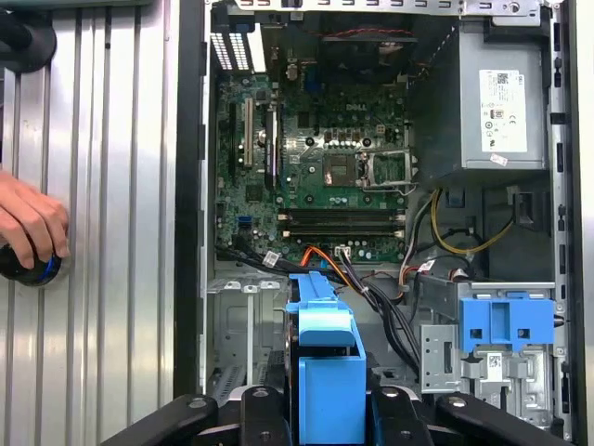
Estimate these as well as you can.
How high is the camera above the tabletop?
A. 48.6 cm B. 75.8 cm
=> A
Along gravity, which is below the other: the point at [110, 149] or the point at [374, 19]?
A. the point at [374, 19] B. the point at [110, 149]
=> B
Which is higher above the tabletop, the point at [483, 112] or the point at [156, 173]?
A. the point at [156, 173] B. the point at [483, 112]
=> B
